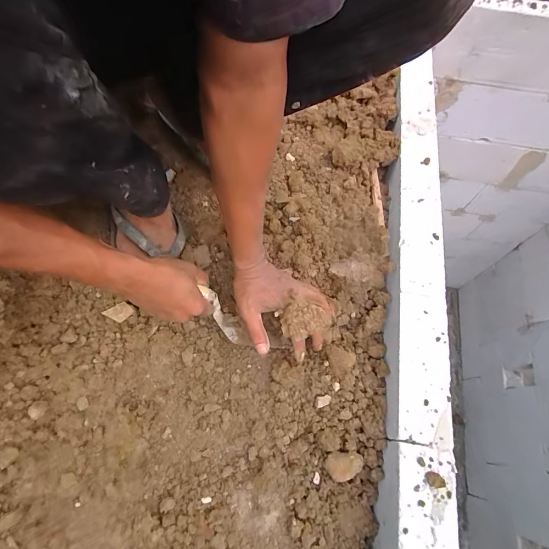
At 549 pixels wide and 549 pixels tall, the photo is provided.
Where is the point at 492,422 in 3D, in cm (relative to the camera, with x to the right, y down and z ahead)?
(104.2, 70.9, 164.3)

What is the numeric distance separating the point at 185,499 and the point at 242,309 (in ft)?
0.87

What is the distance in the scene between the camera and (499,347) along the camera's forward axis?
5.531 feet

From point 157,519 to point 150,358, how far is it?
0.20 metres

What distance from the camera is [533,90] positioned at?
97.6cm

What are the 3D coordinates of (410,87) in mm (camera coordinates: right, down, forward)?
(290, -400, 732)

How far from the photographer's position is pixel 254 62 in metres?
0.30

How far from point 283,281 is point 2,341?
0.36m

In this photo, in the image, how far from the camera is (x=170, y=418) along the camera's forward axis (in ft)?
1.64

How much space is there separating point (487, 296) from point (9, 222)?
203.5cm

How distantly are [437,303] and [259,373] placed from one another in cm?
30.1

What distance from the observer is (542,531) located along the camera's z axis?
127.5 centimetres

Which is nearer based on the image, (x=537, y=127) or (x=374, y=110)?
(x=374, y=110)

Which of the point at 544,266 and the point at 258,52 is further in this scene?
the point at 544,266

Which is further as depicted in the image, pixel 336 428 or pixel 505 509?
pixel 505 509

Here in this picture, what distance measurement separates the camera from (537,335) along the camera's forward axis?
1.48m

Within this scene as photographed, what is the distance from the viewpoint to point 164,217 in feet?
1.77

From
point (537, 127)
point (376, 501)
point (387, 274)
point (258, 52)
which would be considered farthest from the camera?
point (537, 127)

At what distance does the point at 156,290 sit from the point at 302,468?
1.119 feet

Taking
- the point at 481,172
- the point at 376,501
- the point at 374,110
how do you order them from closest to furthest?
the point at 376,501 → the point at 374,110 → the point at 481,172

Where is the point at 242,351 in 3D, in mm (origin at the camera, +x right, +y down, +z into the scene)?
(-51, 121, 540)

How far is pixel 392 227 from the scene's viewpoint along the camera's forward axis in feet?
2.05

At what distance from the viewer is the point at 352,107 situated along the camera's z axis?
722 millimetres
